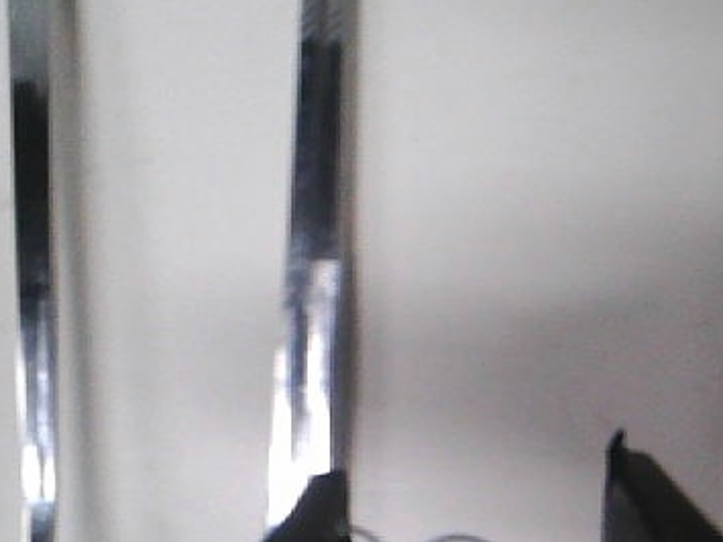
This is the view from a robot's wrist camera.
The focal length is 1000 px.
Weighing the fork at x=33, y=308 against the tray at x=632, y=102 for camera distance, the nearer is the tray.
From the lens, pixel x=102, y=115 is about 0.180 m away.
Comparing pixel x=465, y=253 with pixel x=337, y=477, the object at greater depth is pixel x=465, y=253.
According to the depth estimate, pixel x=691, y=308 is 0.157 m from the camera.
